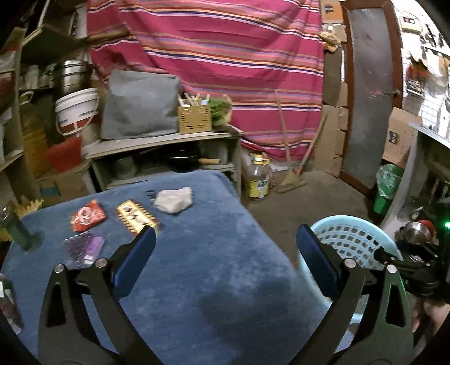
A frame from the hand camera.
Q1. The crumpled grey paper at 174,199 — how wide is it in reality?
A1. Just about 8.7 centimetres.

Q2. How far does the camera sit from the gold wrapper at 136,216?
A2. Looks like 31.9 centimetres.

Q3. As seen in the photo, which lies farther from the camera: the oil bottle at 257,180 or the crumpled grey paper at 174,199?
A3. The oil bottle sits farther back.

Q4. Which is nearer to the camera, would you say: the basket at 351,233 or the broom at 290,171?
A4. The basket is closer.

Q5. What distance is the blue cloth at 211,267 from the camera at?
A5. The blue cloth at 211,267 sits about 24.1 centimetres away.

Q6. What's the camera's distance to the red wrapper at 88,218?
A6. I'd estimate 30.1 centimetres.

